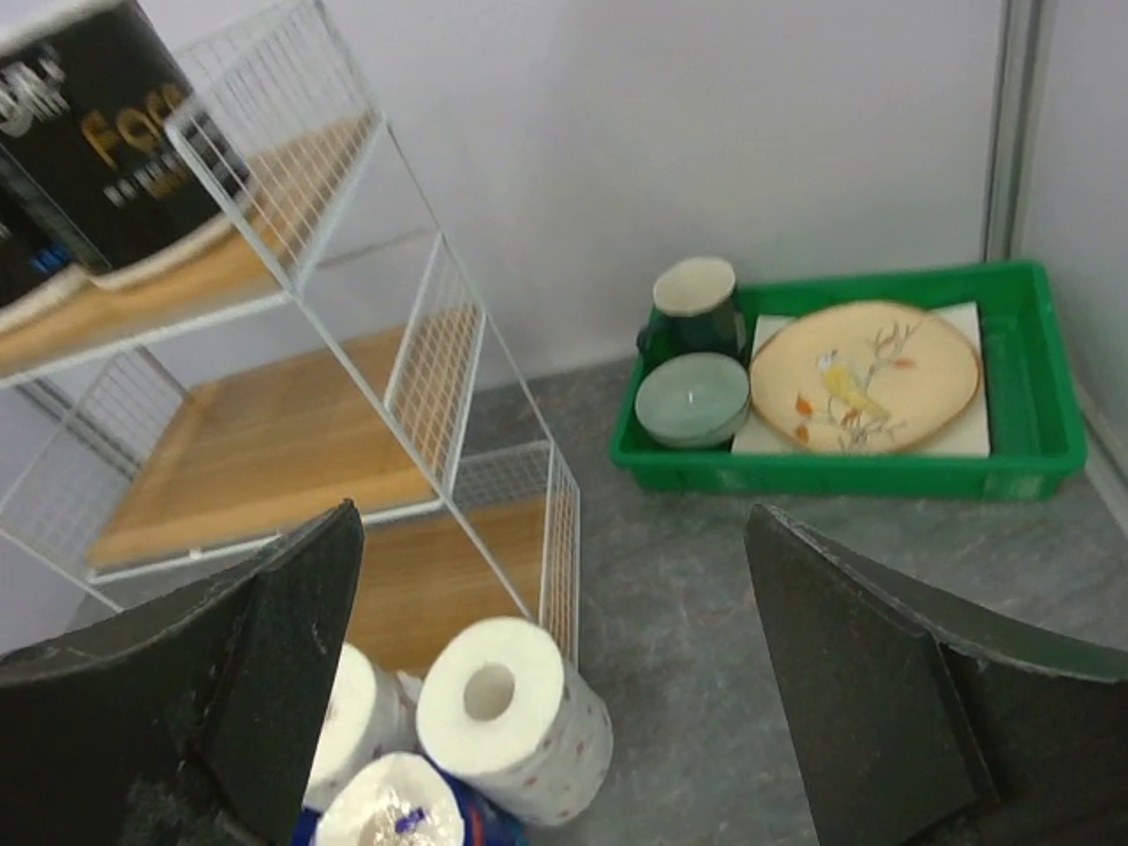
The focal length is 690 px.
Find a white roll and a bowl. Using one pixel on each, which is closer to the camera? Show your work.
White roll: at (512, 721), depth ≈ 44.4 cm
Bowl: at (691, 404), depth ≈ 67.7 cm
Depths: 44.4 < 67.7
Closer: white roll
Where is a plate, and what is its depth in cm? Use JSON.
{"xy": [871, 374], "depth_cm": 65.2}
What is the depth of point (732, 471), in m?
0.610
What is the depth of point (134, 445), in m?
1.031
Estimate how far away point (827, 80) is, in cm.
62.6
